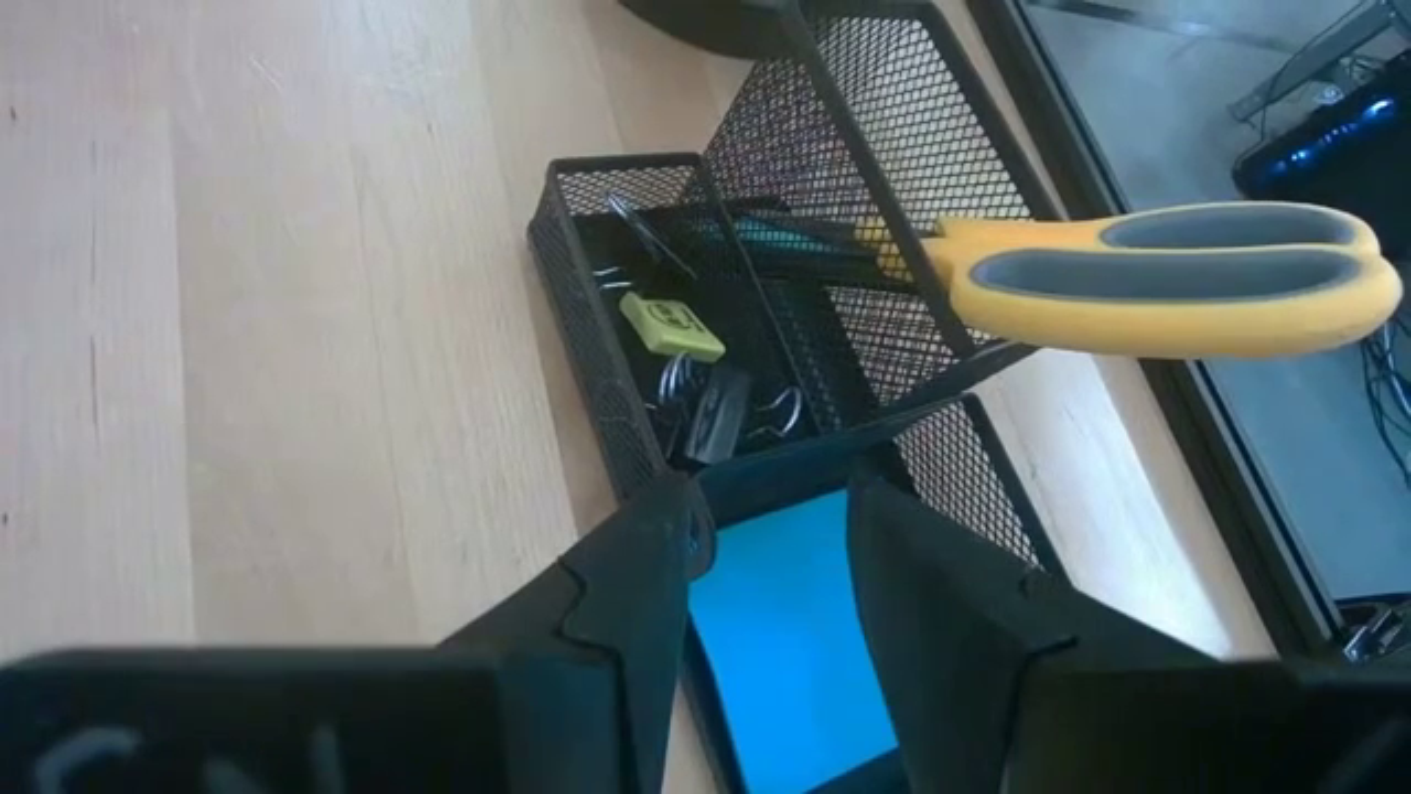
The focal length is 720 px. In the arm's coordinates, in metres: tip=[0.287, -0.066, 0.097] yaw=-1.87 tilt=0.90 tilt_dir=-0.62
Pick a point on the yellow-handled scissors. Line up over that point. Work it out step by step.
Yellow-handled scissors: pixel (1147, 279)
Spot straight below the gripper: (595, 628)
Gap right in the picture ≈ 0.064 m
Gap up in the picture ≈ 0.044 m
Picture right, in the arm's axes = (cos(yaw), sin(yaw)) = (cos(-1.87), sin(-1.87)) = (-0.295, -0.956)
Picture up, in the arm's axes = (-sin(yaw), cos(yaw)) = (0.956, -0.295)
Move = gap right * picture right + gap up * picture up = 0.064 * (-0.295, -0.956) + 0.044 * (0.956, -0.295) = (0.023, -0.074) m
Target = tip + move = (0.287, -0.066) + (0.023, -0.074) = (0.310, -0.140) m
Length of the move = sqrt(0.023^2 + (-0.074)^2) = 0.077 m
Lined up before moving (within 0.02 m)? 0.077 >= 0.02, so no
